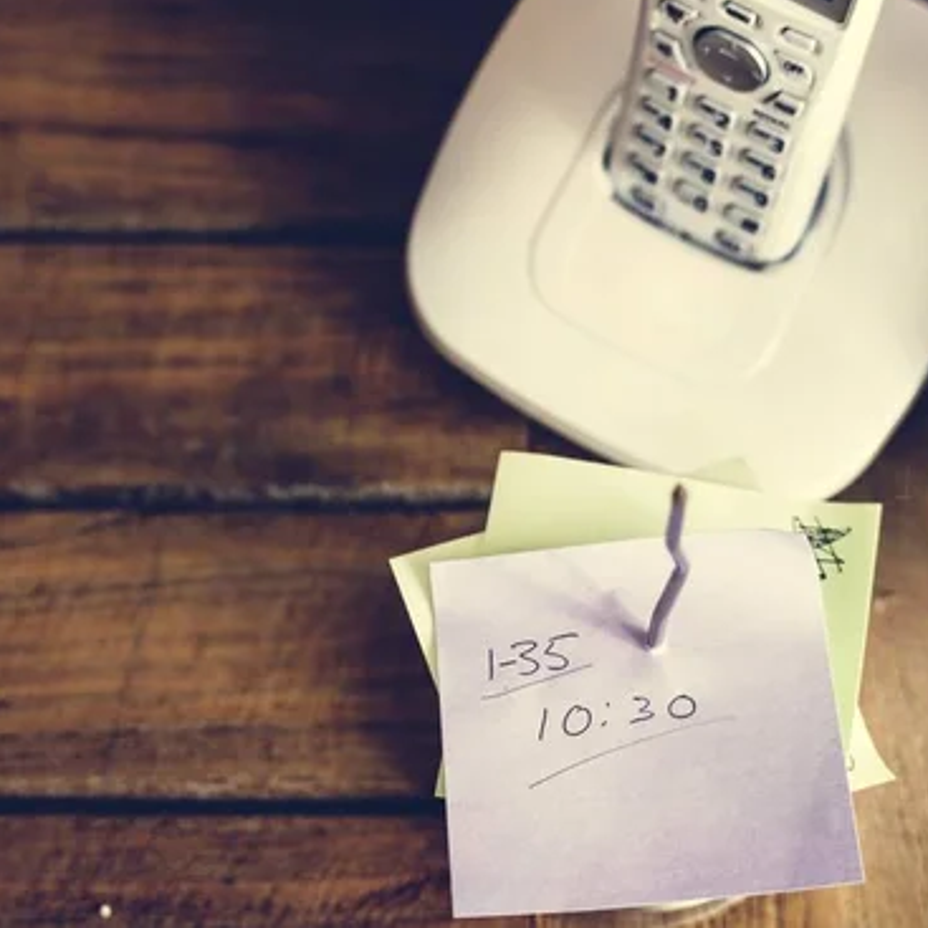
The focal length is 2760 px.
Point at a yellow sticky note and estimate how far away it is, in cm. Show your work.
Position in the image: (471, 544)
Endpoints: (395, 580), (891, 777)
Size in the image = √((891 - 395)² + (777 - 580)²) = 534 px
Actual size ≈ 10.3 cm
Depth = focal length × actual size / size in the image = 2760 × 10.3 / 534 = 53.2 cm
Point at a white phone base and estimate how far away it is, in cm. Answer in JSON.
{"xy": [691, 307], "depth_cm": 55.3}
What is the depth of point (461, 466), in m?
0.565
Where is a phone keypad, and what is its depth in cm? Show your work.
Position in the image: (711, 115)
Endpoints: (696, 241), (726, 1)
Size in the image = √((726 - 696)² + (241 - 1)²) = 242 px
Actual size ≈ 4.7 cm
Depth = focal length × actual size / size in the image = 2760 × 4.7 / 242 = 53.6 cm
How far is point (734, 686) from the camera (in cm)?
51.6
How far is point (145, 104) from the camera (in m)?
0.604
